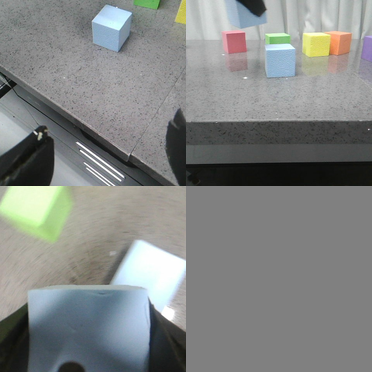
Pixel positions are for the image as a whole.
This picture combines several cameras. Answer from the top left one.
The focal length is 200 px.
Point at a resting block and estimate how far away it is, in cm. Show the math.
Pixel: (111, 27)
Edges: (104, 47), (117, 7)
Span in the image = sqrt((117 - 104)^2 + (47 - 7)^2) = 42 px
Physical span: about 8.3 cm
Distance = focal length * physical span / span in the image = 200 * 8.3 / 42 = 39.5 cm
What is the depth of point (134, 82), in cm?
37.6
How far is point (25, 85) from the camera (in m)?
0.386
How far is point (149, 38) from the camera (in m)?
0.441
